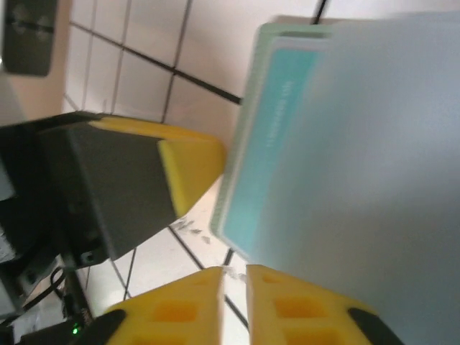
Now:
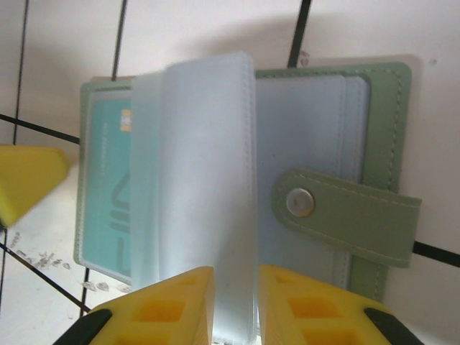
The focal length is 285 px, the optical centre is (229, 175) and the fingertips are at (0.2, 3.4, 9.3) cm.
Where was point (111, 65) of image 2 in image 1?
[313, 2]
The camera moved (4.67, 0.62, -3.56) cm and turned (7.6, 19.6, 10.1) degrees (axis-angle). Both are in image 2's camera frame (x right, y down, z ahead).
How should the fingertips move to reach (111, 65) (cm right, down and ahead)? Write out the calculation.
Same point in image 1: (313, 2)
Lens distortion: small
With the camera's turn undone = (313, 2) rotated by (-7.6, -19.6, -10.1) degrees = (186, 51)
Shift in x = 186 - 111 = 75 px
Pixels from centre = 186 - 229 = -43 px
Depth = (focal length · move right - pixels from centre · move ahead) / shift = (285 · 4.67 - (-43) · (-3.56)) / 75 = (1330.95 - 153.08) / 75 = 1177.87 / 75 = 15.7 cm
Right of the camera = (x - centre x) · depth / focal length = (111 - 229) · 15.7 / 285 = -6.5 cm
Down from the camera = (y - centre y) · depth / focal length = (65 - 175) · 15.7 / 285 = -6.1 cm
Offset = (right, down, depth) - fingertips = (-6.5, -6.1, 15.7) - (0.2, 3.4, 9.3) = (-6.7, -9.5, 6.4) cm
Between the fingers? no
